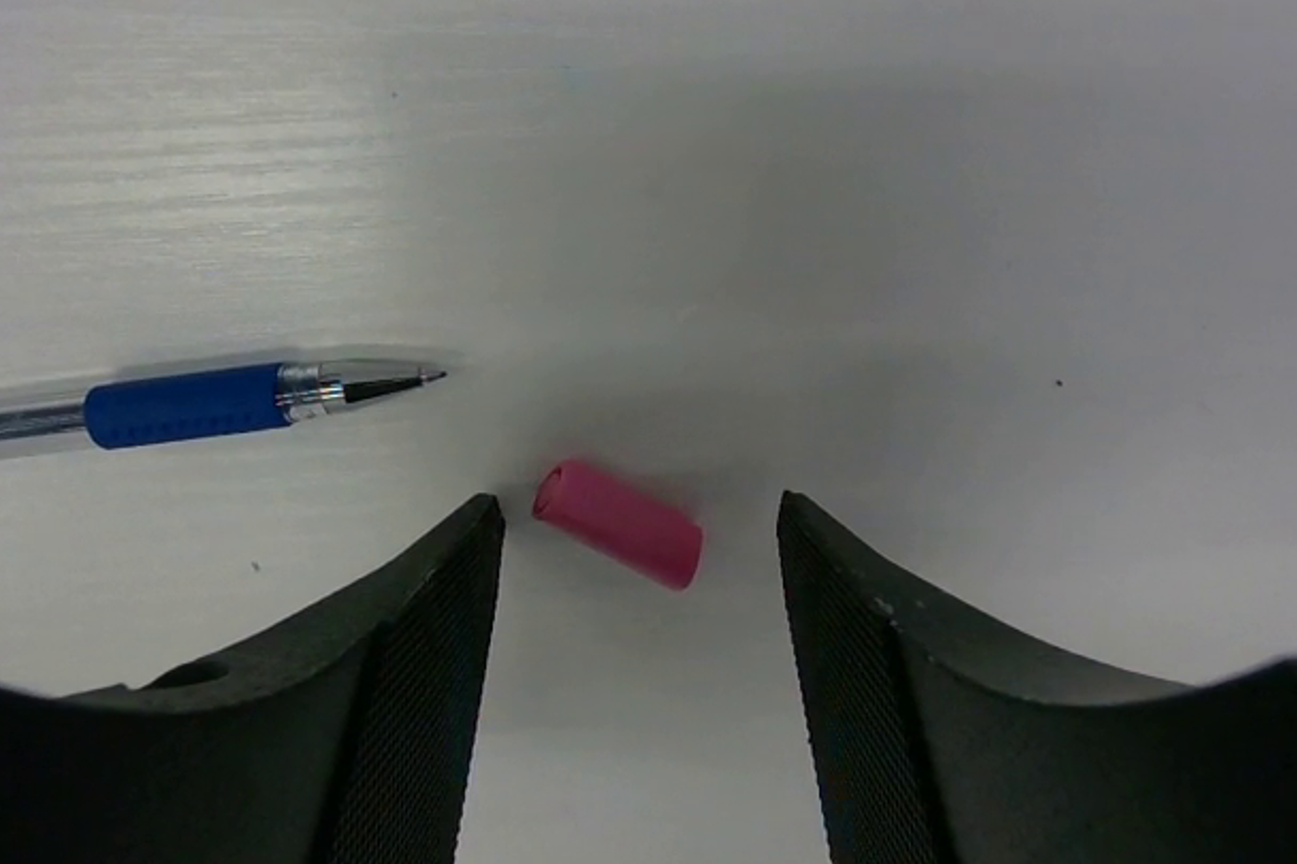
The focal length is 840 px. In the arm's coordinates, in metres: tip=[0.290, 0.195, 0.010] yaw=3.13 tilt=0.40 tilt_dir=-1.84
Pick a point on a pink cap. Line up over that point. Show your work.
Pink cap: pixel (609, 515)
Where the gripper would land: (634, 526)
Offset right in the picture: about -0.004 m
Offset up in the picture: about 0.002 m
Picture right, in the arm's axes = (cos(yaw), sin(yaw)) = (cos(3.13), sin(3.13)) = (-1.000, 0.012)
Picture up, in the arm's axes = (-sin(yaw), cos(yaw)) = (-0.012, -1.000)
Move = offset right * picture right + offset up * picture up = -0.004 * (-1.000, 0.012) + 0.002 * (-0.012, -1.000) = (0.004, -0.002) m
Goal = tip + move = (0.290, 0.195) + (0.004, -0.002) = (0.294, 0.193) m
Length of the move = sqrt(0.004^2 + (-0.002)^2) = 0.004 m
Lined up already (within 0.02 m)? 0.004 < 0.02, so yes
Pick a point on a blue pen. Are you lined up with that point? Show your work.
Blue pen: pixel (195, 406)
Where the gripper would land: (634, 526)
Offset right in the picture: about -0.067 m
Offset up in the picture: about 0.028 m
Picture right, in the arm's axes = (cos(yaw), sin(yaw)) = (cos(3.13), sin(3.13)) = (-1.000, 0.012)
Picture up, in the arm's axes = (-sin(yaw), cos(yaw)) = (-0.012, -1.000)
Move = offset right * picture right + offset up * picture up = -0.067 * (-1.000, 0.012) + 0.028 * (-0.012, -1.000) = (0.067, -0.029) m
Goal = tip + move = (0.290, 0.195) + (0.067, -0.029) = (0.357, 0.166) m
Length of the move = sqrt(0.067^2 + (-0.029)^2) = 0.073 m
Lined up (within 0.02 m)? 0.073 >= 0.02, so no
